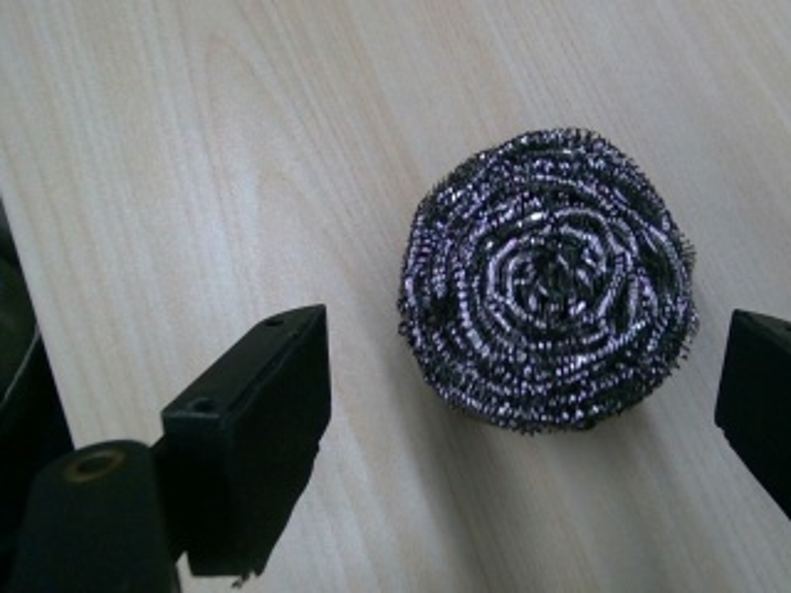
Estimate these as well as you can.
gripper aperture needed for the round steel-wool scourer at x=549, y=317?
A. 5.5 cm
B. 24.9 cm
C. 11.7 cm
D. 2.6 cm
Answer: A
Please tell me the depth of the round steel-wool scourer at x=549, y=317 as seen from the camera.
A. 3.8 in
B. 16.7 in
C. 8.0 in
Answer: A
